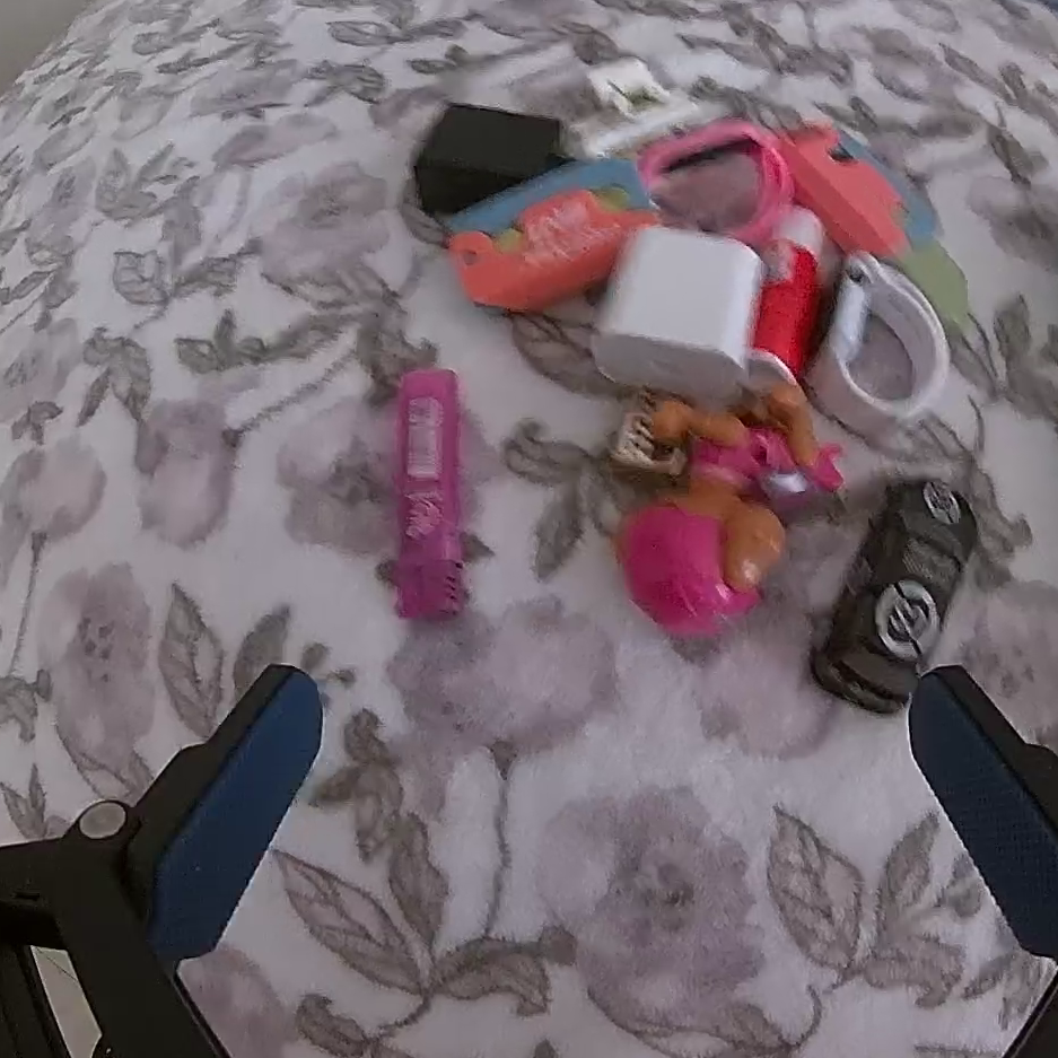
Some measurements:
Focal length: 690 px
**Question:** If a robot that mixes up left and right were told to grab the one on the right in this view, which of the purple lighter or the white charger cube located at (674, 325) would it grab?
[A] the white charger cube
[B] the purple lighter
**Answer:** [B] the purple lighter

**Question:** Counting the purple lighter and the white charger cube located at (674, 325), how many lie further right in the image than the white charger cube located at (674, 325): one or none?
[A] none
[B] one
**Answer:** [A] none

**Question:** Sweeping upward from the bottom border of the picture, would the purple lighter be reached after the white charger cube located at (674, 325)?
[A] yes
[B] no
**Answer:** [B] no

